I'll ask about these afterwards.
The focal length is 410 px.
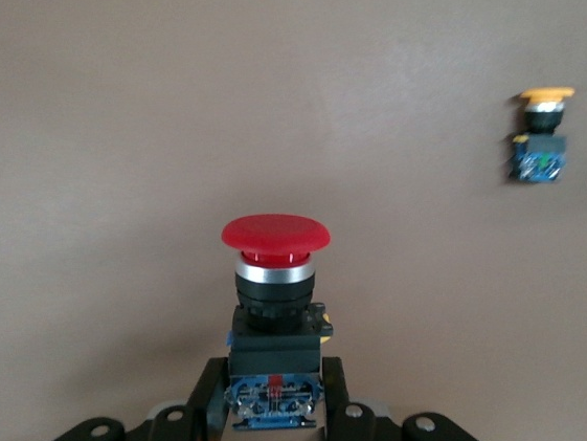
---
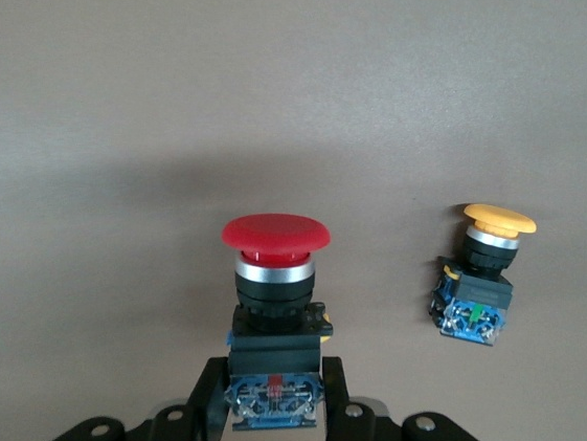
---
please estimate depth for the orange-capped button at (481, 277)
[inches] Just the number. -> 9.1
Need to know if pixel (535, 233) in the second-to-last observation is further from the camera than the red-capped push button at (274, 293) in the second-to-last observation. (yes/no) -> Yes.
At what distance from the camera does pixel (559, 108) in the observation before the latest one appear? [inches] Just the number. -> 13.1
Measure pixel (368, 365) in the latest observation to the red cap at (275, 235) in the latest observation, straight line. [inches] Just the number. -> 6.6
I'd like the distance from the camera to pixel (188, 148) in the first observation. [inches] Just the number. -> 15.4
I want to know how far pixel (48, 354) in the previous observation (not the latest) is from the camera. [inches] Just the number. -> 17.4
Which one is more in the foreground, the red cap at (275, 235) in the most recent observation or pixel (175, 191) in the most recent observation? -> red cap at (275, 235) in the most recent observation
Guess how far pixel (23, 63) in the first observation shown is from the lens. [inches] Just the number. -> 15.3
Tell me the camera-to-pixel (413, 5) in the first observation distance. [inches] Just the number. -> 13.9
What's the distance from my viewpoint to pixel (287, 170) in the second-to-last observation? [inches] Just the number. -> 15.3
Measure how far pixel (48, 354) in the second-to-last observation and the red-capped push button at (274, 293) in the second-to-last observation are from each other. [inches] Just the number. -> 16.4
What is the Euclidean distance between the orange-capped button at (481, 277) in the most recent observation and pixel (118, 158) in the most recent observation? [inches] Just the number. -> 9.0
